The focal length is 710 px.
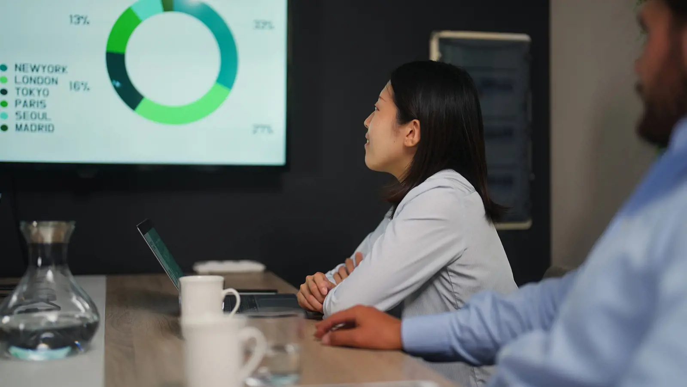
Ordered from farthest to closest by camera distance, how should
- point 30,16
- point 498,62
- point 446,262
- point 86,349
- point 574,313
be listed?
1. point 498,62
2. point 30,16
3. point 446,262
4. point 86,349
5. point 574,313

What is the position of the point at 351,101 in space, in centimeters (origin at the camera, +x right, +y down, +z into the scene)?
(4, -40, 309)

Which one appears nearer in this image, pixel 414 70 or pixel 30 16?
pixel 414 70

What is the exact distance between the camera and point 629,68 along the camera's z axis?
9.51 feet

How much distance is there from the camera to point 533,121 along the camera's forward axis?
10.9ft

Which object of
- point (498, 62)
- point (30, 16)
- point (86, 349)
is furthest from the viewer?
point (498, 62)

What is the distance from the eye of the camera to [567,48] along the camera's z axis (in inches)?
128

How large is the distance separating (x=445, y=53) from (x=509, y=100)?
1.20 ft

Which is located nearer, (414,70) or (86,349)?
(86,349)

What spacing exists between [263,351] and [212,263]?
186 centimetres

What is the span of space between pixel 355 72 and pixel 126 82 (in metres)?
0.96

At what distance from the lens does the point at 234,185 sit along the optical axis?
117 inches

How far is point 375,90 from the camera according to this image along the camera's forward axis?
3.12 m

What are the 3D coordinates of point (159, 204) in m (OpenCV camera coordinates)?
(-0.75, 0.04, 2.89)

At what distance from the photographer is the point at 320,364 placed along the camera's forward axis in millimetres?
1199

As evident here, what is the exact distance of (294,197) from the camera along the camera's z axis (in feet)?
9.98

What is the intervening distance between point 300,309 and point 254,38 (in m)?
1.43

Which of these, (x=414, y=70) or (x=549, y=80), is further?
(x=549, y=80)

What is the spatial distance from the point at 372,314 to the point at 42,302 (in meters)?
0.59

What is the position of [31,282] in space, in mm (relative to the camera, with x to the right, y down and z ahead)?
(-553, 157, 1260)

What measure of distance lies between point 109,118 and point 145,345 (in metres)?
1.55

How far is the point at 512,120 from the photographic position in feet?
10.6

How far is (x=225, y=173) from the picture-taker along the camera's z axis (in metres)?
2.95
